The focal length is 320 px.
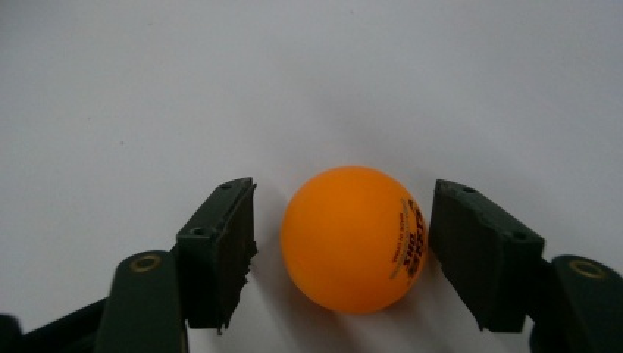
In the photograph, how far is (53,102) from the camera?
0.144 m

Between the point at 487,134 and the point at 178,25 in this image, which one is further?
the point at 178,25

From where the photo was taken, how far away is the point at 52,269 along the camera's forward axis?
0.358ft

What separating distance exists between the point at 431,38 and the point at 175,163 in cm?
13.0

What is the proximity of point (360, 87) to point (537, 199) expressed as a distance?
8.1 cm

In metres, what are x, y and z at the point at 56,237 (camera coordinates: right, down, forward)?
(-0.092, 0.022, 0.115)

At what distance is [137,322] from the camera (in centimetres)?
4.7

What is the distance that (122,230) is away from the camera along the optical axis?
0.377 ft

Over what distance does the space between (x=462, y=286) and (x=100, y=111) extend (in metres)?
0.155

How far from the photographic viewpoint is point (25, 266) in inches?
4.34

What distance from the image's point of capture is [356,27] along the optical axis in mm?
159

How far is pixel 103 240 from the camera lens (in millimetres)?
113

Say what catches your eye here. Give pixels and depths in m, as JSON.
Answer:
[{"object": "ball", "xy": [354, 239], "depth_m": 0.074}]

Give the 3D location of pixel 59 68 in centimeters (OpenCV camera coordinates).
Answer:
(-12.3, -5.3, 15.5)

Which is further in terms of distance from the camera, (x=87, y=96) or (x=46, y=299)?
(x=87, y=96)

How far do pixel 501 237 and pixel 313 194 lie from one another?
0.140 ft

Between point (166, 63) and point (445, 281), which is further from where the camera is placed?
point (166, 63)

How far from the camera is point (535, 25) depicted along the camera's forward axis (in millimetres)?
155
